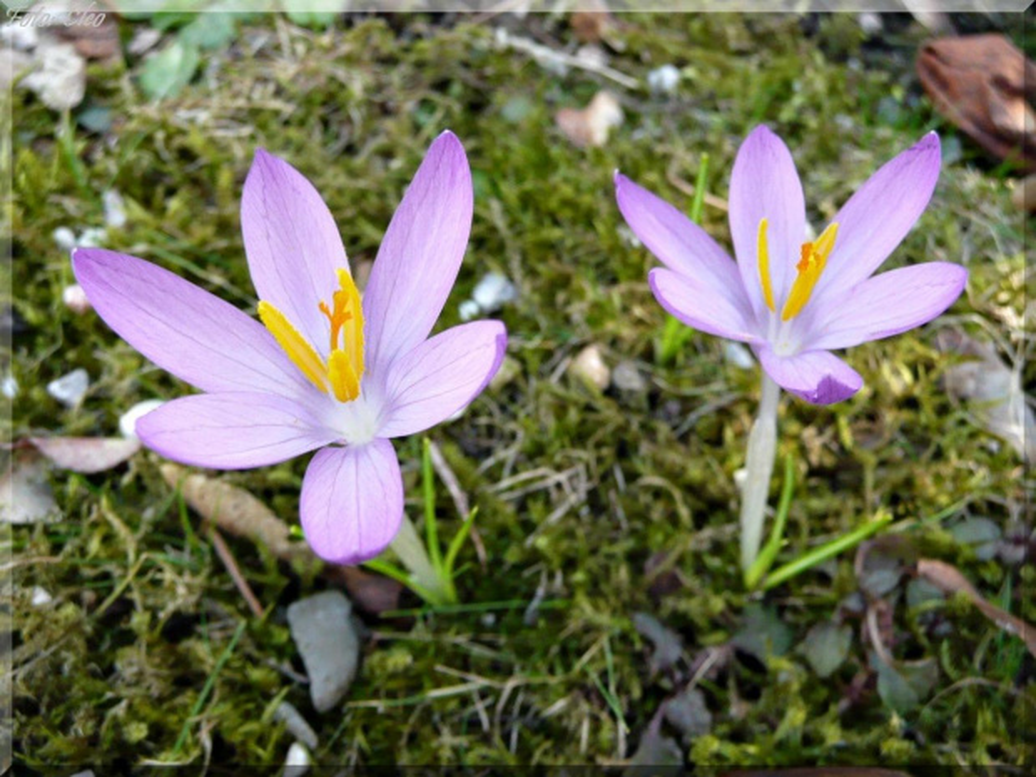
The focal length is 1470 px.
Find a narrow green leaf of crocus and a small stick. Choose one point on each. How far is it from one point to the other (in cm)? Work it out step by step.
Narrow green leaf of crocus: pixel (672, 323), depth: about 23.7 cm
Small stick: pixel (234, 570), depth: about 22.1 cm
Difference across the image: about 7.7 cm
Depth difference = 23.7 - 22.1 = 1.6 cm
Distance = sqrt(difference across the image^2 + depth difference^2) = sqrt(7.7^2 + 1.6^2) = 7.9 cm
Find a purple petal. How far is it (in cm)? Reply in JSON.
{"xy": [418, 254], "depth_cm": 18.7}
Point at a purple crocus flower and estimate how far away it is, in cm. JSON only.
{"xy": [313, 346], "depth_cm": 19.5}
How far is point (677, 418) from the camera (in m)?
0.245
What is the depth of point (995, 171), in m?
0.274
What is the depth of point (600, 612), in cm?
22.3
